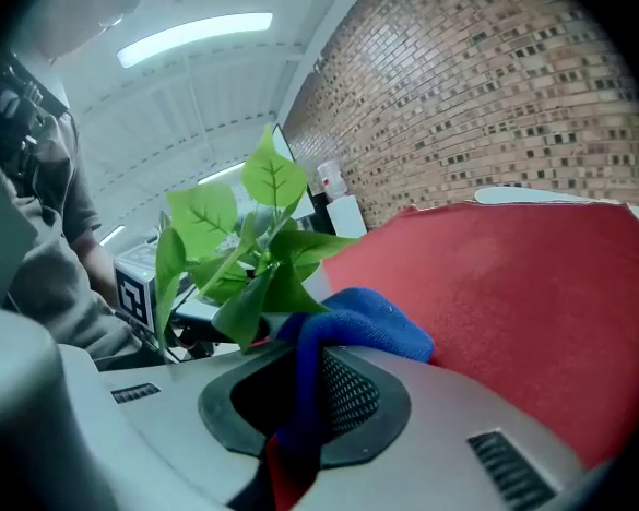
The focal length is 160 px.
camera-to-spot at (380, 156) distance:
1.71 metres
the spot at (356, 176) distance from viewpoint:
2.20 metres
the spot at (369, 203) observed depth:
2.25 metres
